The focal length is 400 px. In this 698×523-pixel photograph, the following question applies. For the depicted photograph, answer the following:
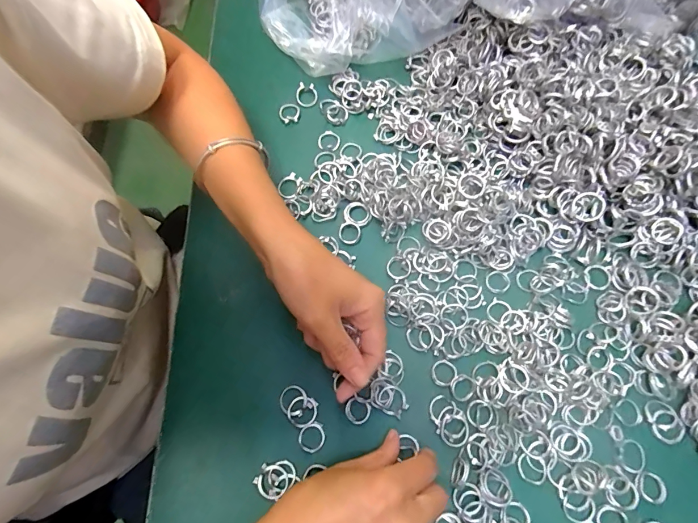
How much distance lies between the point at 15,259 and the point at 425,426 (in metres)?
0.277

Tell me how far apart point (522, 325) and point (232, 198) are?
0.248 m

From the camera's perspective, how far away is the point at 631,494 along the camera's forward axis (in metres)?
0.286

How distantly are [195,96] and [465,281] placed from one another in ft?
0.877

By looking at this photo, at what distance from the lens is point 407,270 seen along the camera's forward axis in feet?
1.148

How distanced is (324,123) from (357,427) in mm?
287

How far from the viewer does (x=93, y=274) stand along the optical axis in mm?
228

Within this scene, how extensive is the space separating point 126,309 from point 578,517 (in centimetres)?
33.8

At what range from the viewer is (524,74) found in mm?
383

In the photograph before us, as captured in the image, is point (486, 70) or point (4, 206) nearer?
point (4, 206)

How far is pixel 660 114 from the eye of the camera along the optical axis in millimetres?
358

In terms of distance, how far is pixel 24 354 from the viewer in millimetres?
199

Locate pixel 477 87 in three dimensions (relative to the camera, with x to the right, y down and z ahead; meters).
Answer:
(0.128, -0.173, 0.400)

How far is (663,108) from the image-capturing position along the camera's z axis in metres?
0.358

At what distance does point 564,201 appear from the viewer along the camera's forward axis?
1.167ft

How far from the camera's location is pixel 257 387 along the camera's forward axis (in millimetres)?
314

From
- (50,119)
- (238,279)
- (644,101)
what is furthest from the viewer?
(644,101)

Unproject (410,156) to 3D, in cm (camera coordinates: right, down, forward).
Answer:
(6.0, -10.3, 39.4)

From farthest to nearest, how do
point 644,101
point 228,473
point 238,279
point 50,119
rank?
point 644,101 > point 238,279 > point 228,473 > point 50,119

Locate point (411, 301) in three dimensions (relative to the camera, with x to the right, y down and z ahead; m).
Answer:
(0.052, 0.033, 0.332)

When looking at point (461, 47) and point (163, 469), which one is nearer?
point (163, 469)

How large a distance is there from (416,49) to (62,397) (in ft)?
1.399

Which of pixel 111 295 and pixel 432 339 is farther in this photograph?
pixel 432 339
